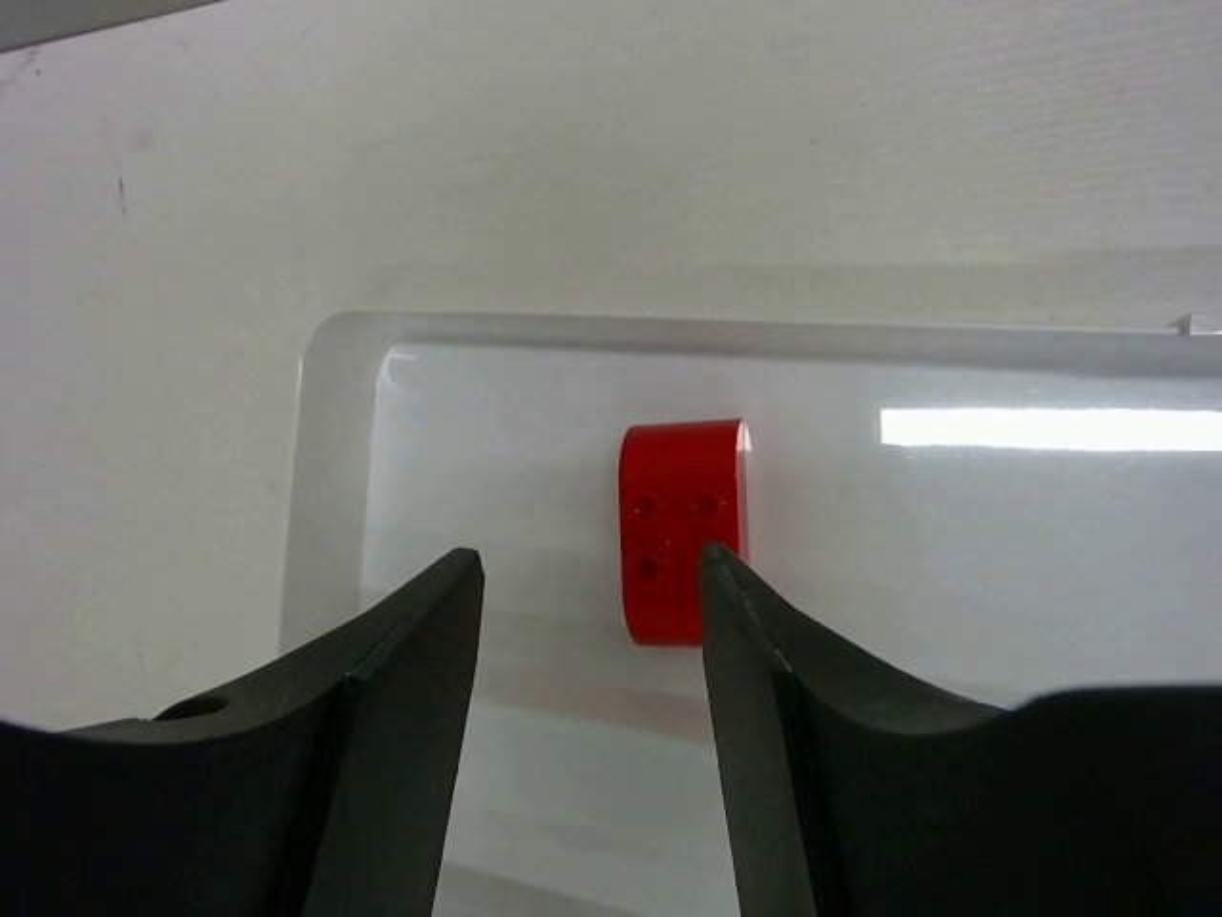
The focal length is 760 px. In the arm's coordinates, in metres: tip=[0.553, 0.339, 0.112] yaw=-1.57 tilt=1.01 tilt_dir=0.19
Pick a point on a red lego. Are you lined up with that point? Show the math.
Red lego: at (680, 469)
Where the gripper would land if lowered vertically: (649, 558)
Offset right in the picture ~ 0.008 m
Offset up in the picture ~ 0.023 m
Picture right, in the arm's axes = (cos(yaw), sin(yaw)) = (cos(-1.57), sin(-1.57)) = (0.001, -1.000)
Picture up, in the arm's axes = (-sin(yaw), cos(yaw)) = (1.000, 0.001)
Move = offset right * picture right + offset up * picture up = 0.008 * (0.001, -1.000) + 0.023 * (1.000, 0.001) = (0.023, -0.008) m
New position = tip + move = (0.553, 0.339) + (0.023, -0.008) = (0.576, 0.331) m
Length of the move = sqrt(0.023**2 + (-0.008)**2) = 0.024 m
Lined up (within 0.02 m)? 0.024 >= 0.02, so no
